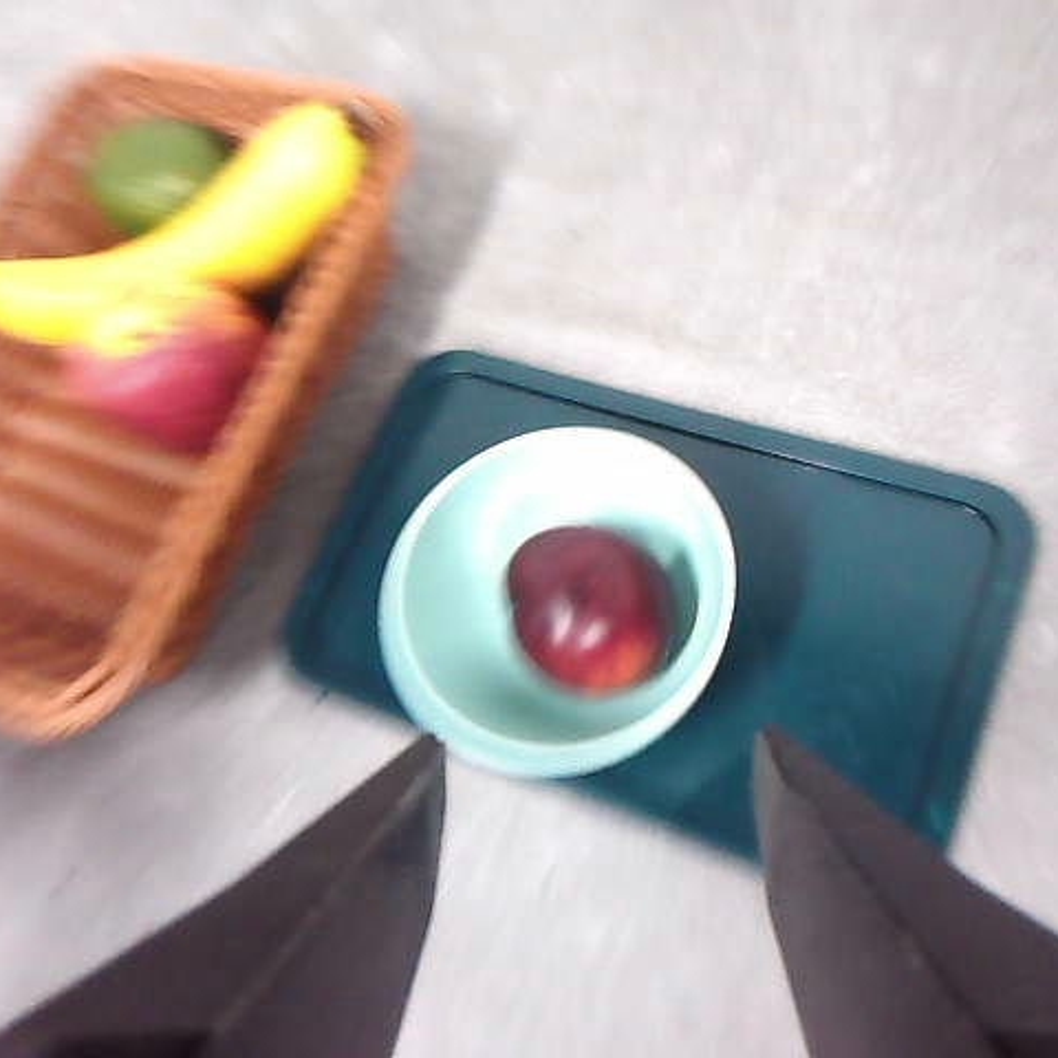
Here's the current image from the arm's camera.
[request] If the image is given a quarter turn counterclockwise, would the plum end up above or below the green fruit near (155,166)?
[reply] above
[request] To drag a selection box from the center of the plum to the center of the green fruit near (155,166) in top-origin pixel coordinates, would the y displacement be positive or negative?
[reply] negative
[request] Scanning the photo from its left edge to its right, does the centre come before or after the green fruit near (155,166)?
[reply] after
